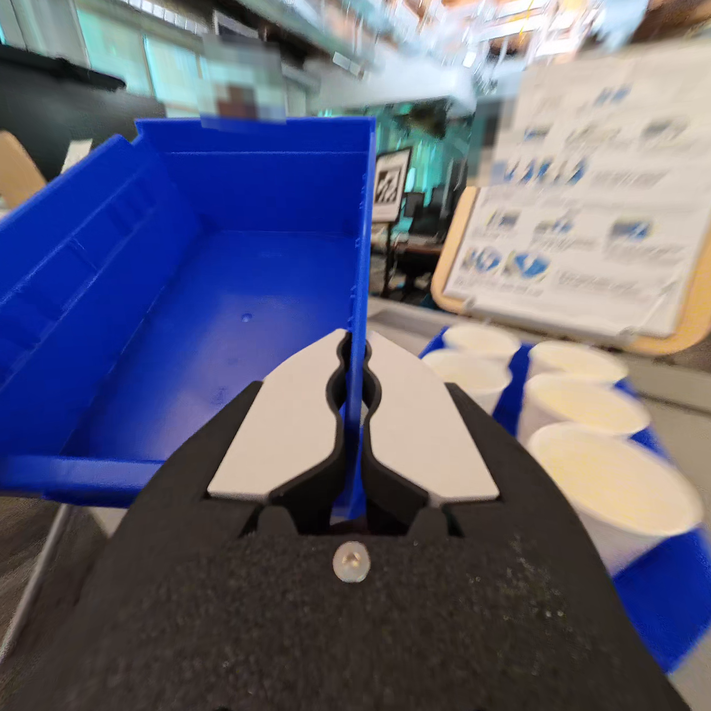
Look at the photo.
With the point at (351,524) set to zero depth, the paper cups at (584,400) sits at 6.7 cm.
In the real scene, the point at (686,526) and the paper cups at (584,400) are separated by 12.5 cm, point to point.
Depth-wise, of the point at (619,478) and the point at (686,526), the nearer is the point at (686,526).
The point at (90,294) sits 21.4 cm from the camera.
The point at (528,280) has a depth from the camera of 44.0 cm.
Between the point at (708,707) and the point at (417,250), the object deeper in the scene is the point at (417,250).
